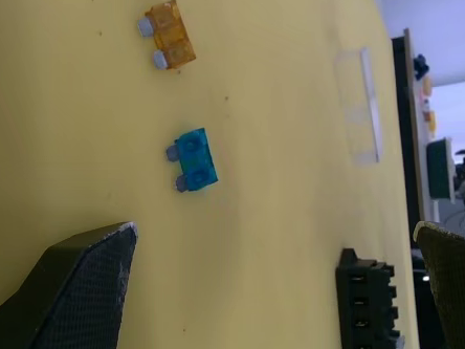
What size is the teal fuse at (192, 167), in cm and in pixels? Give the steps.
Real size ≈ 1.7 cm
Edges: (183, 135), (199, 189)
Apparent size = sqrt((199 - 183)^2 + (189 - 135)^2) = 56 px
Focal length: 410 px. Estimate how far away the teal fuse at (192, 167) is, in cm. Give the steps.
Distance from the camera = focal length * real size / apparent size = 410 * 1.7 / 56 = 12.4 cm
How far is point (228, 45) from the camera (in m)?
0.162
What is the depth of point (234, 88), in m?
0.162
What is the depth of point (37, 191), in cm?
7.9
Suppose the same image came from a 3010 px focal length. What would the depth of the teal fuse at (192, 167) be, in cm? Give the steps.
Distance from the camera = focal length * real size / apparent size = 3010 * 1.7 / 56 = 91.4 cm
